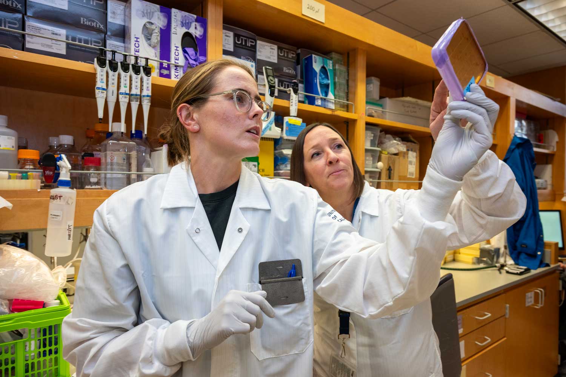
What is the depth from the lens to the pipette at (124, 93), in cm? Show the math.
Opposite edges: (125, 54), (122, 132)
Real span parallel to the image plane ~ 30.1 cm
Span in the image = sqrt((125 - 122)**2 + (132 - 54)**2) = 78 px
Focal length ~ 350 px
Depth = focal length * real span / span in the image = 350 * 30.1 / 78 = 135.1 cm
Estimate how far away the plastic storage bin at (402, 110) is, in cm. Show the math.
Opposite edges: (379, 101), (430, 110)
Real span parallel to the image plane ~ 36.4 cm
Span in the image = sqrt((430 - 379)**2 + (110 - 101)**2) = 52 px
Depth = focal length * real span / span in the image = 350 * 36.4 / 52 = 245.0 cm
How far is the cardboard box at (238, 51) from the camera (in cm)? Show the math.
Opposite edges: (224, 24), (255, 76)
Real span parallel to the image plane ~ 29.6 cm
Span in the image = sqrt((255 - 224)**2 + (76 - 24)**2) = 61 px
Depth = focal length * real span / span in the image = 350 * 29.6 / 61 = 169.8 cm
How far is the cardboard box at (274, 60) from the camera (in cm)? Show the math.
Opposite edges: (257, 38), (295, 78)
Real span parallel to the image plane ~ 30.5 cm
Span in the image = sqrt((295 - 257)**2 + (78 - 38)**2) = 55 px
Depth = focal length * real span / span in the image = 350 * 30.5 / 55 = 194.1 cm
